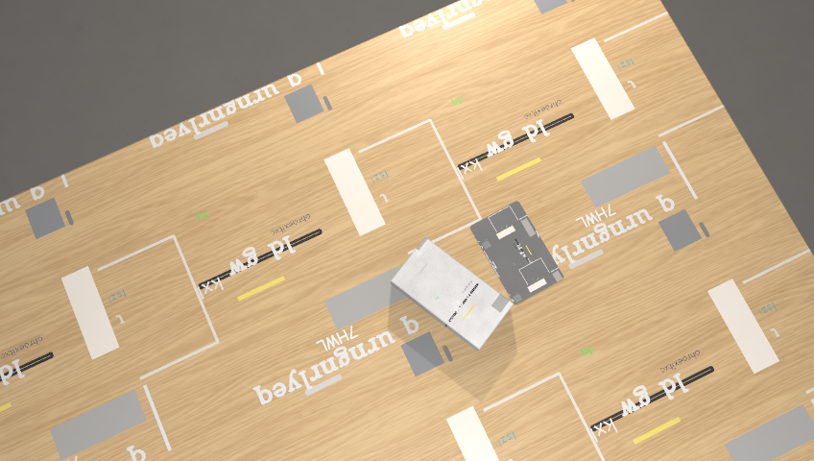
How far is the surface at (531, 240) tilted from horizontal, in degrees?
0°
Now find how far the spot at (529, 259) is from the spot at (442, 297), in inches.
3.8in
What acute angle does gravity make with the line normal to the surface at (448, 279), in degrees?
0°
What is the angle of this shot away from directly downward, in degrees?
12°
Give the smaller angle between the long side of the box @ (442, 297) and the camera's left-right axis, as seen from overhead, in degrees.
38°
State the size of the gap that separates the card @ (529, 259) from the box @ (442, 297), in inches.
0.2in
